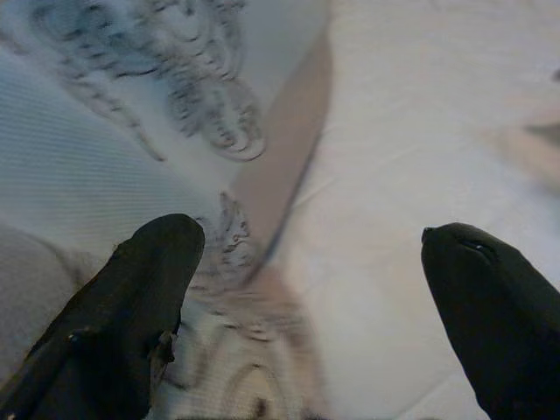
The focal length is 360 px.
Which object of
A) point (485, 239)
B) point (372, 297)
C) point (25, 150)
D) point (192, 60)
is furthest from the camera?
point (372, 297)

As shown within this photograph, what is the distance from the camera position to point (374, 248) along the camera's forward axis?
0.323m

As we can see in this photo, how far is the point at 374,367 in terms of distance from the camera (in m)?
0.255

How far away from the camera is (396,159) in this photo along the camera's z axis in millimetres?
409

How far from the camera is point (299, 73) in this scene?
16.35 inches

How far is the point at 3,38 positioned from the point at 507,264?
173 mm

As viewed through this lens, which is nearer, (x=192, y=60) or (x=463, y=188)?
(x=192, y=60)

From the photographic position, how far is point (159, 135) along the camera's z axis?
20.3 cm

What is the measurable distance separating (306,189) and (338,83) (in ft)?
0.716

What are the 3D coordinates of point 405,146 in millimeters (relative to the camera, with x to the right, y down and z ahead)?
(146, -75, 425)

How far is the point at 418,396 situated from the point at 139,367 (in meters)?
0.238

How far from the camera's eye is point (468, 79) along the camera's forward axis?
0.527 m

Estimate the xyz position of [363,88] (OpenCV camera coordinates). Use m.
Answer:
(0.122, -0.182, 0.538)

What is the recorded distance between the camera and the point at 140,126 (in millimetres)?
188

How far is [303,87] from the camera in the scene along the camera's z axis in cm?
42.0

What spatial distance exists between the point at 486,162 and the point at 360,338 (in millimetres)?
252

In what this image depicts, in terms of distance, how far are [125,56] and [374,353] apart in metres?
0.251

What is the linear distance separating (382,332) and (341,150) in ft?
0.762

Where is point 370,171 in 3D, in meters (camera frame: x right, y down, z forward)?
(0.098, -0.043, 0.401)

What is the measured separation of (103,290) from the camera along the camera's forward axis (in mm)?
65

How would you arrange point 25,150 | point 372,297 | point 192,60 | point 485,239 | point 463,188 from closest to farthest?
point 485,239
point 25,150
point 192,60
point 372,297
point 463,188

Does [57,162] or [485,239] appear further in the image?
[57,162]
